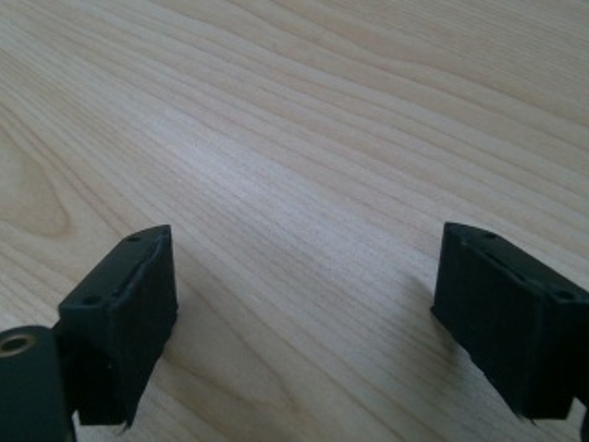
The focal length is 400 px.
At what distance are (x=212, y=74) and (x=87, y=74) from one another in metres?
0.048

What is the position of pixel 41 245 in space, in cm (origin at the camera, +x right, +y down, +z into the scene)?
(-7.5, 0.7, 11.4)

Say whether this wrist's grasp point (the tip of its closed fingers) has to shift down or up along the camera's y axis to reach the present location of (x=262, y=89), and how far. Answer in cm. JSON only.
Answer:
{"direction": "up", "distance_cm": 5.5}

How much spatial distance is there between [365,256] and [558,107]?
0.326ft

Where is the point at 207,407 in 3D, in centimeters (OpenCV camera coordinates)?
(-2.1, 4.6, 9.6)

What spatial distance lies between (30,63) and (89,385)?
0.143 meters

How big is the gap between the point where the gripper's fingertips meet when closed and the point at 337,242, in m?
0.012

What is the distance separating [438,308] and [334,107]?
7.8 cm

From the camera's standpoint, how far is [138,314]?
0.224 ft

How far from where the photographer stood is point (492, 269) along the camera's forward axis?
7.4 cm

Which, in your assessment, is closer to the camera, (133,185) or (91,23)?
(133,185)

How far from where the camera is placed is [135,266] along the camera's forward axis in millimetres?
71

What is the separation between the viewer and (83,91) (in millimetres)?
143

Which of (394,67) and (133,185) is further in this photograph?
(394,67)

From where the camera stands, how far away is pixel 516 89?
0.156 metres

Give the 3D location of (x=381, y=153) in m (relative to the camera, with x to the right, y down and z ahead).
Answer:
(0.029, -0.023, 0.137)

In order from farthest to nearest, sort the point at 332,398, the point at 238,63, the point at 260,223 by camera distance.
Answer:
the point at 238,63 → the point at 260,223 → the point at 332,398

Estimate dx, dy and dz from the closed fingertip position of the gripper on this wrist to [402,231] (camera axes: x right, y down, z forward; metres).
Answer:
(0.030, -0.003, 0.010)

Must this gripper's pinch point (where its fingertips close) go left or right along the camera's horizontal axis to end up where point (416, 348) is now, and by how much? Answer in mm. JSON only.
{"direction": "right", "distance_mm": 29}

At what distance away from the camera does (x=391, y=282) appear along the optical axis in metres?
0.115

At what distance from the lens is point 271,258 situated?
0.116 metres

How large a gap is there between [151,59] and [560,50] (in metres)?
0.164

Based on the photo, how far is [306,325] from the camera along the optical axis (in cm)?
10.7

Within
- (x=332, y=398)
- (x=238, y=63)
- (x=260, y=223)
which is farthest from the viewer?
(x=238, y=63)

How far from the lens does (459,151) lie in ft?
0.459

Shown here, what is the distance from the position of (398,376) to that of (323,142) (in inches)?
3.02
